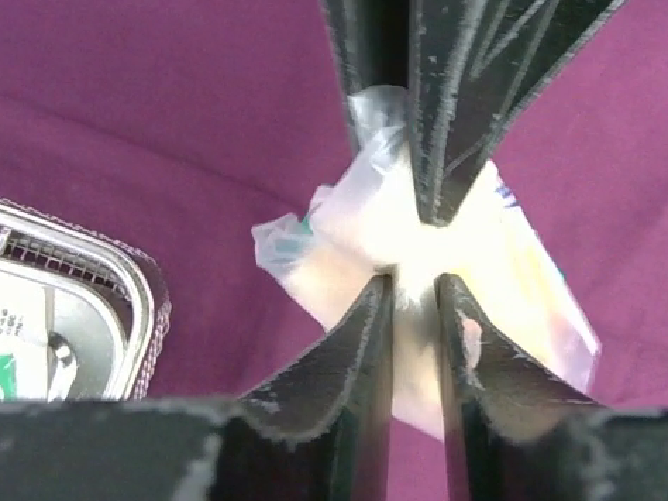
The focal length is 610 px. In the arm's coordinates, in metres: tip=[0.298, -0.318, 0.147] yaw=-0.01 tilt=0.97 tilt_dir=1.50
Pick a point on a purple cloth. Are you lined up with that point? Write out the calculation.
Purple cloth: at (76, 57)
Where the gripper would land if lowered vertically: (415, 289)
Error right in the image ≈ -0.140 m
Error up in the image ≈ 0.098 m
Image right, in the arm's axes = (cos(yaw), sin(yaw)) = (cos(-0.01), sin(-0.01)) = (1.000, -0.010)
Image up, in the arm's axes = (-sin(yaw), cos(yaw)) = (0.010, 1.000)
Move = error right * image right + error up * image up = -0.140 * (1.000, -0.010) + 0.098 * (0.010, 1.000) = (-0.139, 0.099) m
Target = tip + move = (0.298, -0.318) + (-0.139, 0.099) = (0.159, -0.219) m
Distance to move = sqrt((-0.139)^2 + 0.099^2) = 0.171 m
Lined up (within 0.02 m)? 0.171 >= 0.02, so no
